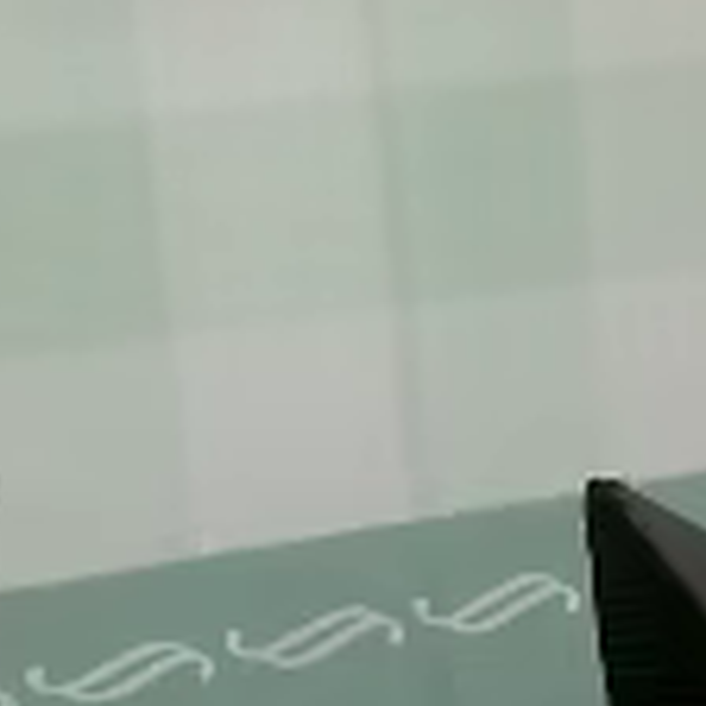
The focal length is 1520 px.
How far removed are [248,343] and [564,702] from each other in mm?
91

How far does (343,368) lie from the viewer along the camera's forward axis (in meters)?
0.269

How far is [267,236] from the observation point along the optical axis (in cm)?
26.3

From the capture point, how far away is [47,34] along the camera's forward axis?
25.0 cm

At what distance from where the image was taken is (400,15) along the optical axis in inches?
10.46

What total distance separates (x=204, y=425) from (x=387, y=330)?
1.44 inches

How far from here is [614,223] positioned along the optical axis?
0.918 feet

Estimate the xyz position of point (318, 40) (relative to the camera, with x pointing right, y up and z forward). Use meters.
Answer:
(-0.006, 0.054, 0.262)

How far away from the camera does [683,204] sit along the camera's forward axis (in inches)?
11.14

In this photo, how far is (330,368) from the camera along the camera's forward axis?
10.56 inches

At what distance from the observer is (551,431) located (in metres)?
0.280

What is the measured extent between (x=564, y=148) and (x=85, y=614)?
119 mm

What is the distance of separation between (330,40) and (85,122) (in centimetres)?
4.5

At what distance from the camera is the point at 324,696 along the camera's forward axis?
10.78 inches

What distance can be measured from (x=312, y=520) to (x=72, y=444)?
4.5cm

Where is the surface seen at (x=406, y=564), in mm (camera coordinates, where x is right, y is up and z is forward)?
(10, -38, 275)

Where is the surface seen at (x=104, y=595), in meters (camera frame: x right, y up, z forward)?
(-0.043, -0.042, 0.261)
